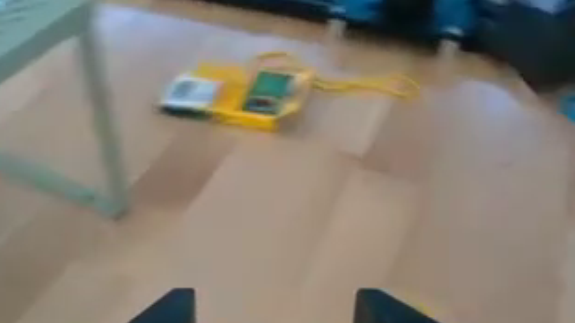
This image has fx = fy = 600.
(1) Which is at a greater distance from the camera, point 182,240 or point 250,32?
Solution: Point 250,32.
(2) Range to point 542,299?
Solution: 36.4 centimeters.
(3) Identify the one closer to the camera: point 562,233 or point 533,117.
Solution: Point 562,233.
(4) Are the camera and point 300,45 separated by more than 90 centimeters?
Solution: No.
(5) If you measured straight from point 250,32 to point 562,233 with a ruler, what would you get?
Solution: 34.2 centimeters.
